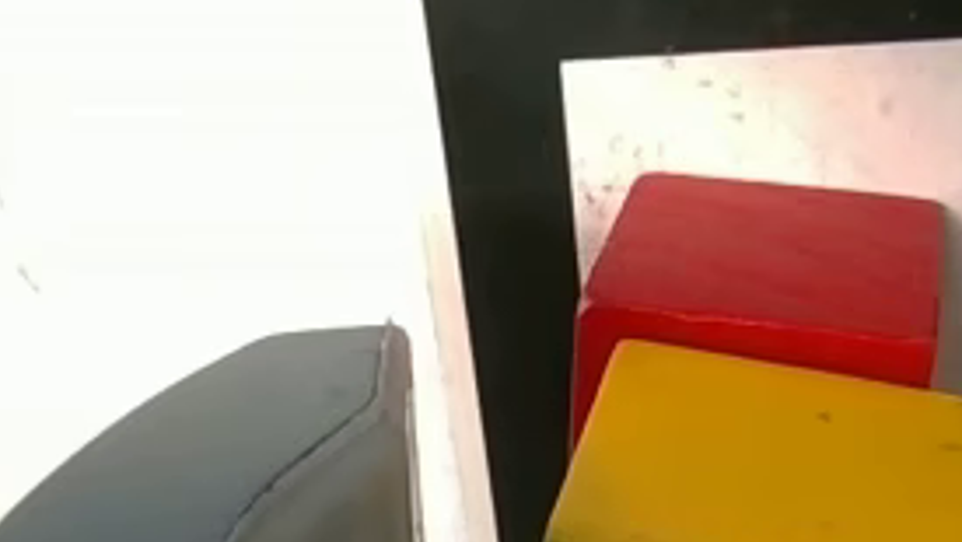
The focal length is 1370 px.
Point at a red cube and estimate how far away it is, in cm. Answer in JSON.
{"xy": [799, 274], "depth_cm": 16.2}
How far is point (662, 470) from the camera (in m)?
0.137
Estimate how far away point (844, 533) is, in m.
0.128
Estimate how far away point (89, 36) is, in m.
0.203
